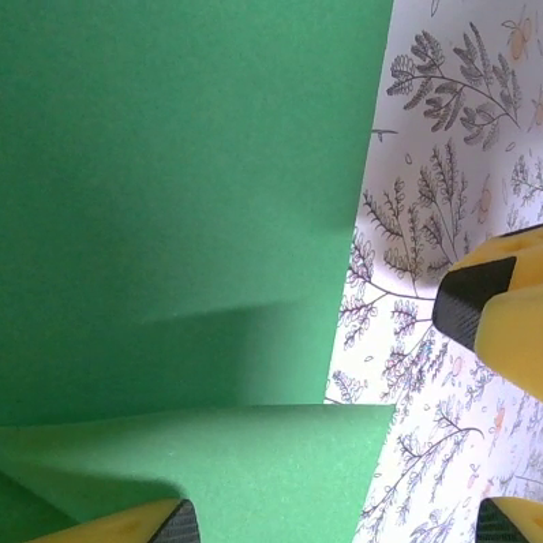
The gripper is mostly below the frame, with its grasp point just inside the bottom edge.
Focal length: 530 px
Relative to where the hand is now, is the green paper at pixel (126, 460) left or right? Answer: Left.
